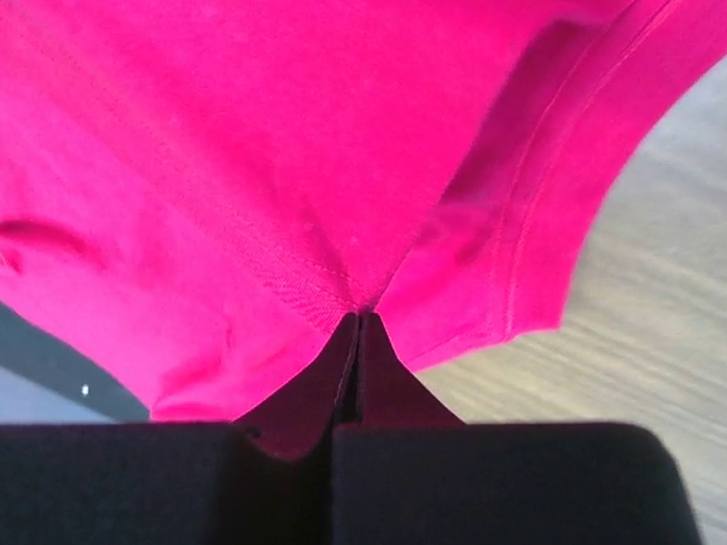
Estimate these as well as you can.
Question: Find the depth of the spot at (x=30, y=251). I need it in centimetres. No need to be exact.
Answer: 28 cm

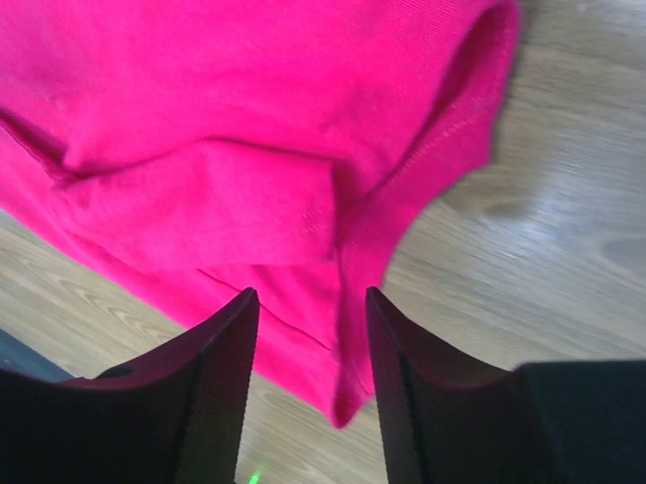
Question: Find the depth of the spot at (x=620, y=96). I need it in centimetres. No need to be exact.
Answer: 13 cm

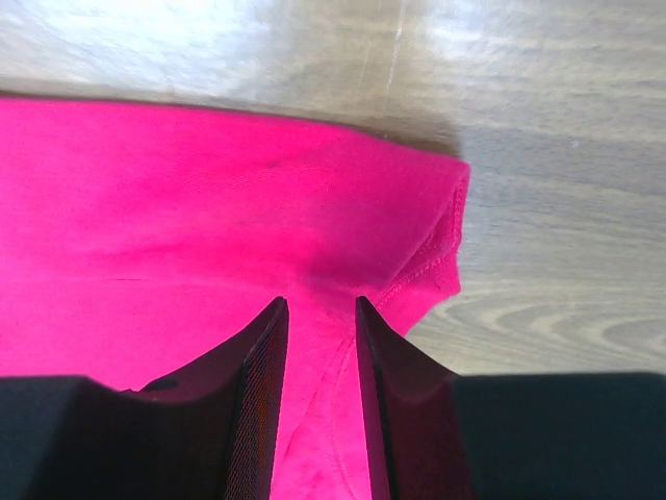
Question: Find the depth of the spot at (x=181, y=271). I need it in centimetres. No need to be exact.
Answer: 17 cm

